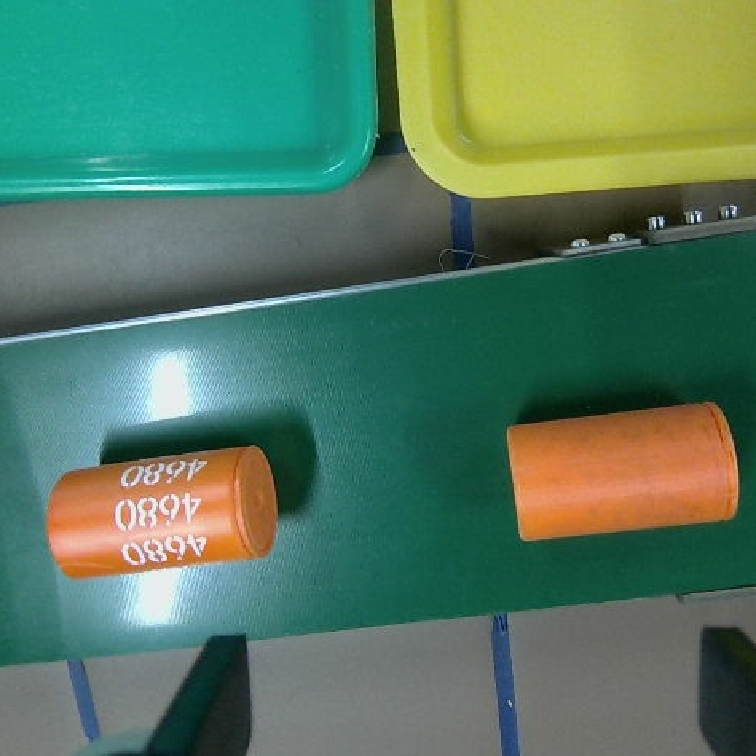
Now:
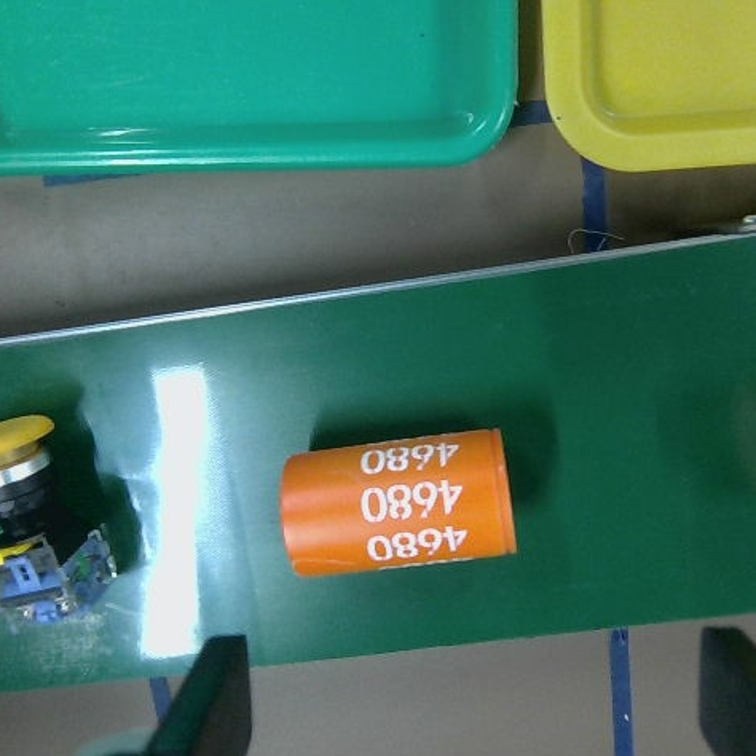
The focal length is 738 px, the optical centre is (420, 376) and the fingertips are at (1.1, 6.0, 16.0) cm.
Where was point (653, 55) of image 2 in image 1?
[509, 89]
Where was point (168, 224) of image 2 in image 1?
[73, 245]
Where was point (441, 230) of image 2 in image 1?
[319, 251]
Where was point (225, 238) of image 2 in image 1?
[125, 258]
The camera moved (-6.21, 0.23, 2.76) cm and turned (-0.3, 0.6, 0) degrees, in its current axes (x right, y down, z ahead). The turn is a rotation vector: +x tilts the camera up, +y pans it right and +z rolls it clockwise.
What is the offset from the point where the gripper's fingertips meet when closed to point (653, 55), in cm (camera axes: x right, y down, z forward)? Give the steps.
In image 1: (509, 89)
Lens distortion: small
Without the rotation = (509, 89) rotated by (0.3, -0.6, 0) degrees = (501, 85)
Disparity in x = 501 - 653 = -152 px
Pixels from centre = 501 - 420 = 81 px
Depth = (focal length * move right - pixels from centre * move ahead) / disparity = (738 * (-6.21) - 81 * 2.76) / (-152) = (-4582.98 - 223.56) / (-152) = -4806.54 / (-152) = 31.6 cm
Right of the camera = (x - centre x) * depth / focal length = (653 - 420) * 31.6 / 738 = 10.0 cm
Down from the camera = (y - centre y) * depth / focal length = (55 - 376) * 31.6 / 738 = -13.7 cm
Offset = (right, down, depth) - fingertips = (10.0, -13.7, 31.6) - (1.1, 6.0, 16.0) = (8.9, -19.7, 15.6) cm
Between the fingers? no
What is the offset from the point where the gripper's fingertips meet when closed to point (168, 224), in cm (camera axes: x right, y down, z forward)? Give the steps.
In image 1: (73, 245)
Lens distortion: small
Without the rotation = (73, 245) rotated by (0.3, -0.6, 0) degrees = (63, 240)
Disparity in x = 63 - 168 = -105 px
Pixels from centre = 63 - 420 = -357 px
Depth = (focal length * move right - pixels from centre * move ahead) / disparity = (738 * (-6.21) - (-357) * 2.76) / (-105) = (-4582.98 - (-985.32)) / (-105) = -3597.66 / (-105) = 34.3 cm
Right of the camera = (x - centre x) * depth / focal length = (168 - 420) * 34.3 / 738 = -11.7 cm
Down from the camera = (y - centre y) * depth / focal length = (224 - 376) * 34.3 / 738 = -7.1 cm
Offset = (right, down, depth) - fingertips = (-11.7, -7.1, 34.3) - (1.1, 6.0, 16.0) = (-12.8, -13.1, 18.3) cm
Between the fingers? no
